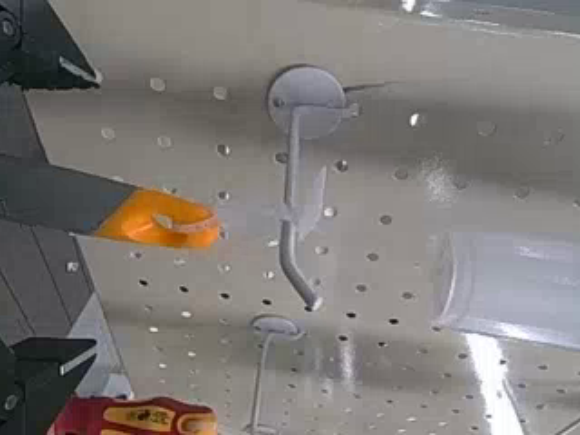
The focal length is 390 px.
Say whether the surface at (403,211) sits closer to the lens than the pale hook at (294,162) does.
no
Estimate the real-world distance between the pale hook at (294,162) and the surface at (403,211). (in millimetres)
84 mm
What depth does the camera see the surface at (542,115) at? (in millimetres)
166 mm
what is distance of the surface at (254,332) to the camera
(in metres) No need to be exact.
0.29 m
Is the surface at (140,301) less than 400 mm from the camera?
yes
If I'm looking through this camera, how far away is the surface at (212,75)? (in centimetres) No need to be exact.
17 cm
